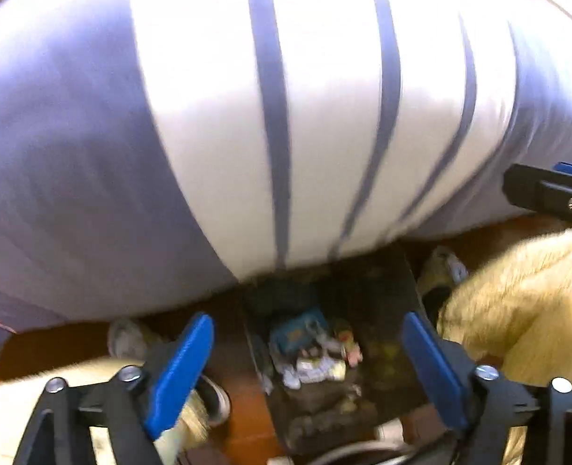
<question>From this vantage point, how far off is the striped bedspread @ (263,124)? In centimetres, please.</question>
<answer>11.7 centimetres</answer>
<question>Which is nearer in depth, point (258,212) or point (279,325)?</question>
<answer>point (258,212)</answer>
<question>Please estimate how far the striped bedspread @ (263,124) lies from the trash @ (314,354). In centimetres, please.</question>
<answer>43.1 centimetres</answer>
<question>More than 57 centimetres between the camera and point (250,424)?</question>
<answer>nope</answer>
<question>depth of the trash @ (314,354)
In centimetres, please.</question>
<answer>46.1 centimetres</answer>
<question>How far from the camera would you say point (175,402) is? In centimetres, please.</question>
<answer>7.4 centimetres</answer>
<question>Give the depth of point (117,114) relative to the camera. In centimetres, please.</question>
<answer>9.5 centimetres</answer>
